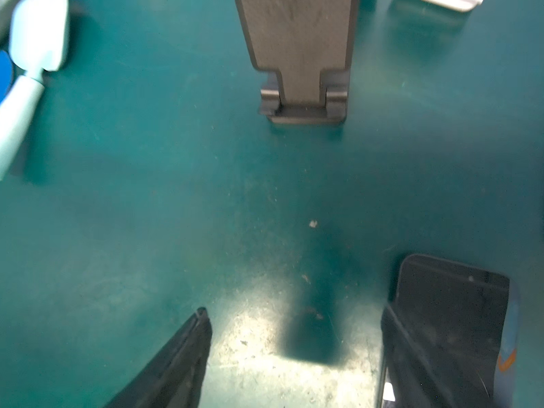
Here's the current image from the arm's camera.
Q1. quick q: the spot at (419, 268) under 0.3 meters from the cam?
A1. Yes.

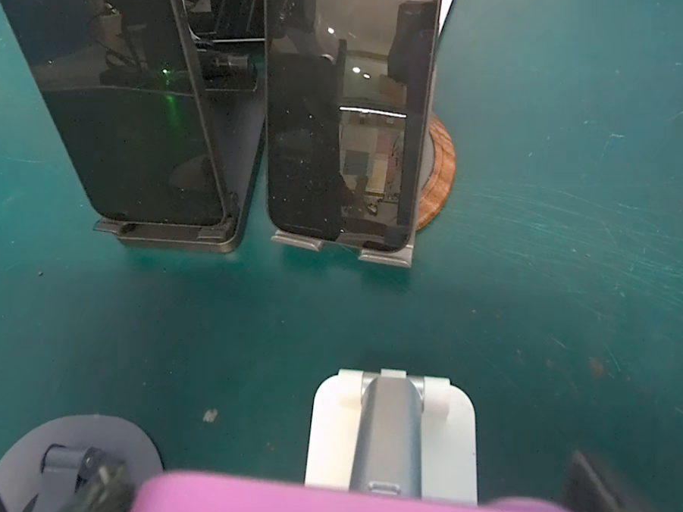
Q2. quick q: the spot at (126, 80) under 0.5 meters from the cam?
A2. Yes.

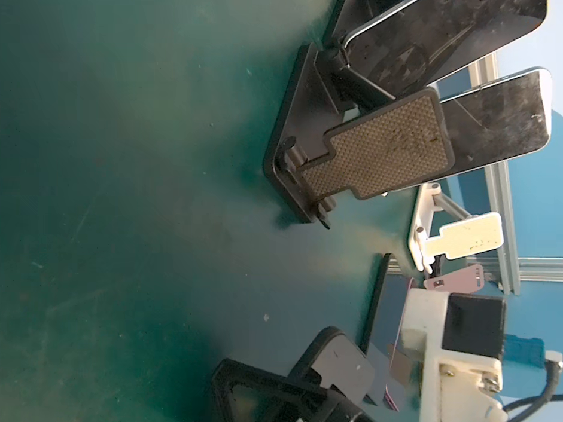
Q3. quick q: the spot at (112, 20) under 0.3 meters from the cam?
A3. Yes.

